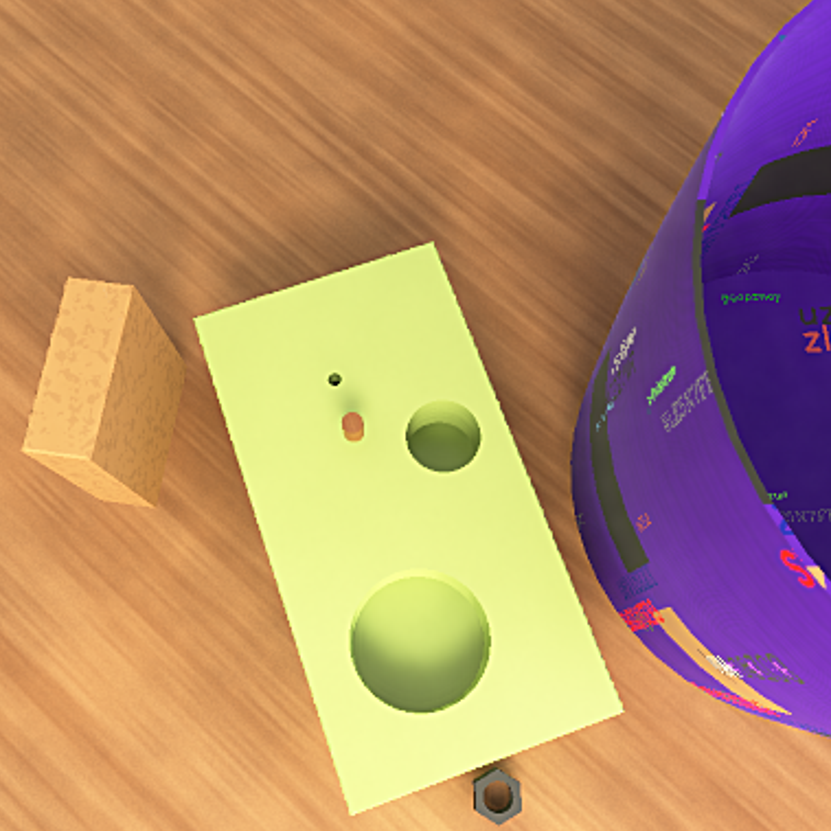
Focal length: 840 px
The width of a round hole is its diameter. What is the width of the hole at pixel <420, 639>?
4.4 centimeters.
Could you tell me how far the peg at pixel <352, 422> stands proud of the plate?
1.1 centimeters.
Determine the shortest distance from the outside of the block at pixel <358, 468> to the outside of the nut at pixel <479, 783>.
0.8 centimeters.
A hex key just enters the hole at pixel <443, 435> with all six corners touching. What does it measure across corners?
2.5 centimeters.
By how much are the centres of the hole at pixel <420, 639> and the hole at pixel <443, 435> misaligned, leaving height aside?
6.6 centimeters.
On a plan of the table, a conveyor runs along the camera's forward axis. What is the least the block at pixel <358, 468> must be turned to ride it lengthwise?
24°.
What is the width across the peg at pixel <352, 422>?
0.7 centimeters.
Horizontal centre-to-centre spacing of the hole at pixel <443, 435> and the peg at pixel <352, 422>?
3.0 centimeters.
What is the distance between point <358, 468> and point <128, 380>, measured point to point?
8.2 centimeters.
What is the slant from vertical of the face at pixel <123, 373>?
1°.
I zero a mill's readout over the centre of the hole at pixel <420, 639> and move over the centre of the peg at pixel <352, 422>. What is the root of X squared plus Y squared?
7.0 centimeters.
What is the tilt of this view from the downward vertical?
18°.
